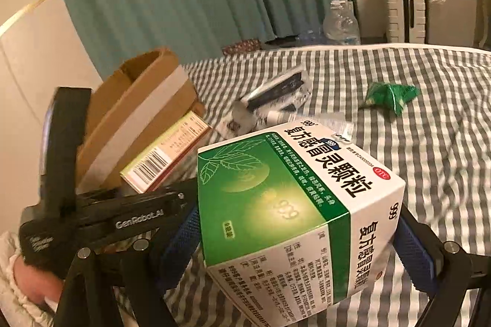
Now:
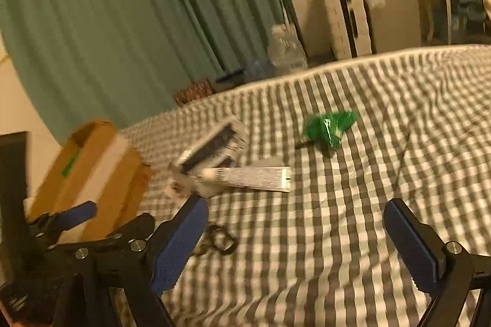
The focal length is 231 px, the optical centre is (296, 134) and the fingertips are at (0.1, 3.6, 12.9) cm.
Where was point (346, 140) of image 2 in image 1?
[406, 111]
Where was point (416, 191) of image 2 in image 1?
[462, 169]
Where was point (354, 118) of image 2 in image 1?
[416, 93]
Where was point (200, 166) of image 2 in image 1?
[263, 108]
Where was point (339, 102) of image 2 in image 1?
[403, 77]
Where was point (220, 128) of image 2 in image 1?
[290, 75]
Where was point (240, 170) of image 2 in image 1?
[305, 117]
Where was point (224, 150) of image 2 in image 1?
[289, 98]
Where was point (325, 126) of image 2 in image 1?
[392, 94]
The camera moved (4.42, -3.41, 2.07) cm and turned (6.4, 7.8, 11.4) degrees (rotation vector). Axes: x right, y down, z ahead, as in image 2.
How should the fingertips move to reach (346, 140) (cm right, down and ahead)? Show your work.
Same point in image 1: (406, 111)
Lens distortion: too large to triangulate
Depth: about 32.3 cm
Right of the camera = (x - centre x) * depth / focal length = (346 - 296) * 32.3 / 231 = 7.0 cm
Down from the camera = (y - centre y) * depth / focal length = (140 - 134) * 32.3 / 231 = 0.8 cm
Offset = (right, down, depth) - fingertips = (7.0, 0.8, 32.3) - (0.1, 3.6, 12.9) = (6.9, -2.8, 19.4) cm
Between the fingers? no
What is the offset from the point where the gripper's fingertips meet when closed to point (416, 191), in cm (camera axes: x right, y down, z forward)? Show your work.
Same point in image 1: (462, 169)
Lens distortion: too large to triangulate
Depth: about 23.7 cm
Right of the camera: about 14.0 cm
Down from the camera: about 6.6 cm
Offset = (right, down, depth) - fingertips = (14.0, 6.6, 23.7) - (0.1, 3.6, 12.9) = (13.9, 3.0, 10.8) cm
Between the fingers? no
